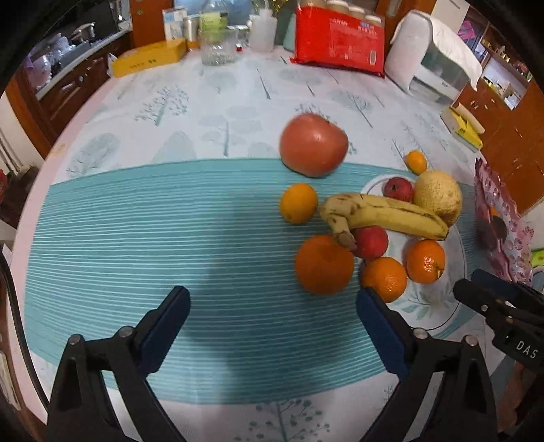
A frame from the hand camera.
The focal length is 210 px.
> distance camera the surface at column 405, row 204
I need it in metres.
I'd say 0.171 metres.
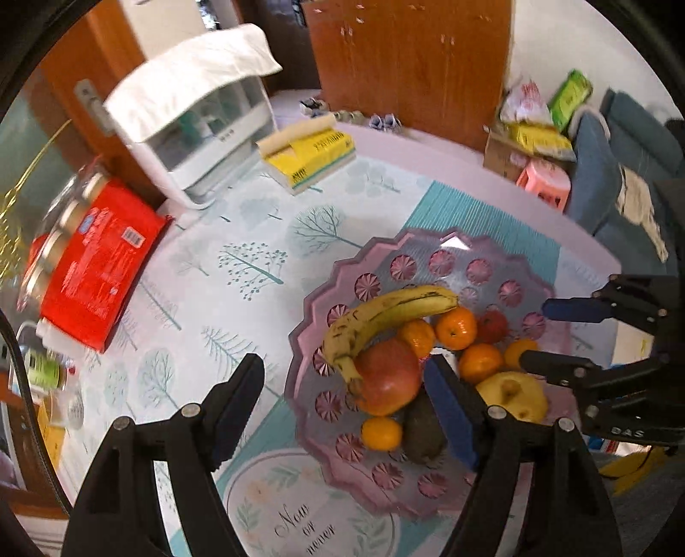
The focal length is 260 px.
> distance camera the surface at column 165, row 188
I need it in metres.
I'd say 0.373 metres.
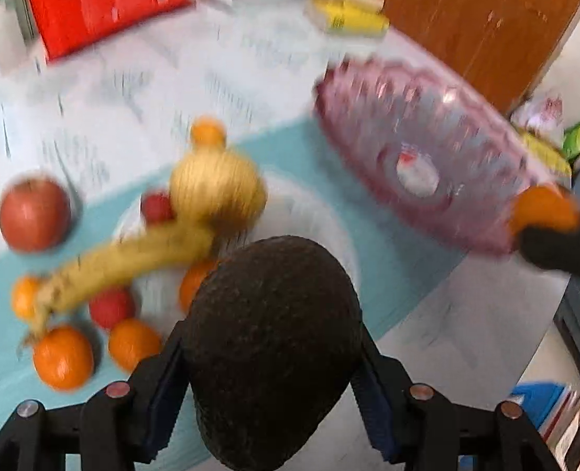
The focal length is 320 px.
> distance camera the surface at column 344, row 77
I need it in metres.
I'd say 0.329 metres.
